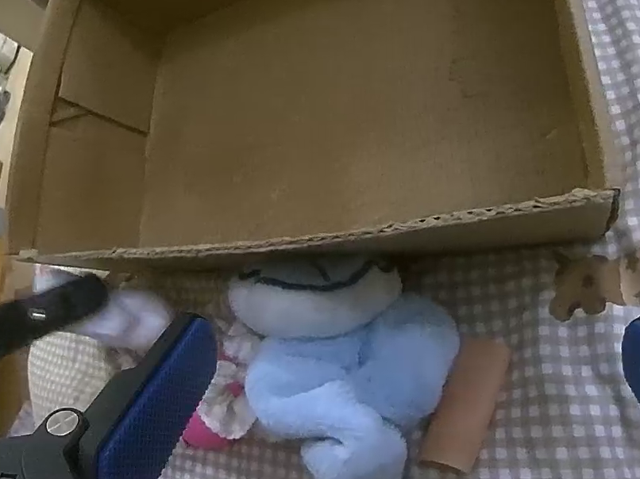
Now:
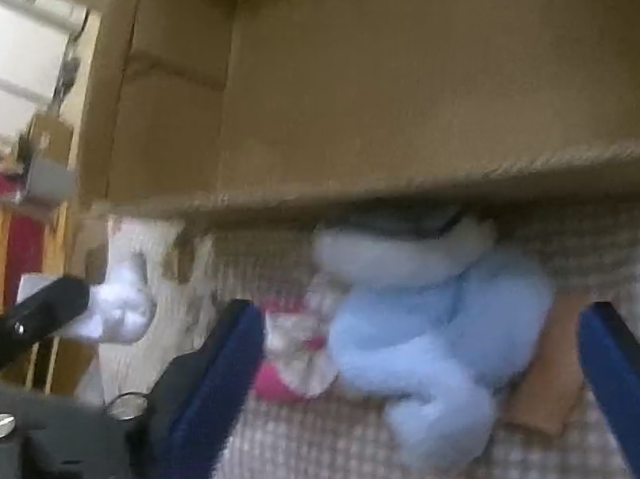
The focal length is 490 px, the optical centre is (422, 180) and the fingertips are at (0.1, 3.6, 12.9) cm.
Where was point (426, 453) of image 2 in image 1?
out of view
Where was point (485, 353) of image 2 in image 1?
[394, 397]
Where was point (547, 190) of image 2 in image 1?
[449, 242]
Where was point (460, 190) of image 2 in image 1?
[363, 244]
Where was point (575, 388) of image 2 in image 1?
[482, 428]
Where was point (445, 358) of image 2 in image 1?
[356, 401]
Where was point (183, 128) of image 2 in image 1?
[107, 174]
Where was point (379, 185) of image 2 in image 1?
[285, 240]
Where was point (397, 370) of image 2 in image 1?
[312, 415]
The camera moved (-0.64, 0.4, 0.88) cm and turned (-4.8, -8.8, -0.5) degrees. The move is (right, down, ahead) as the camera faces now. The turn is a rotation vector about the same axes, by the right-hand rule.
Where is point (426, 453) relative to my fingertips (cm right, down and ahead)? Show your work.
Same point in image 1: out of view, so can't triangulate
Depth by eye ≈ 12.6 cm
Right of the camera ≈ 0.1 cm
Down from the camera ≈ 7.9 cm
From the fingertips = (right, down, depth) - fingertips = (0.1, 7.9, 12.6) - (0.1, 3.6, 12.9) = (0.0, 4.3, -0.3) cm
Between the fingers? no
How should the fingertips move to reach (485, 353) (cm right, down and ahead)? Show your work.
Same point in image 1: (394, 397)
Lens distortion: too large to triangulate
Depth by eye ≈ 14.3 cm
Right of the camera ≈ 1.9 cm
Down from the camera ≈ 5.3 cm
From the fingertips = (right, down, depth) - fingertips = (1.9, 5.3, 14.3) - (0.1, 3.6, 12.9) = (1.8, 1.7, 1.4) cm
Between the fingers? no
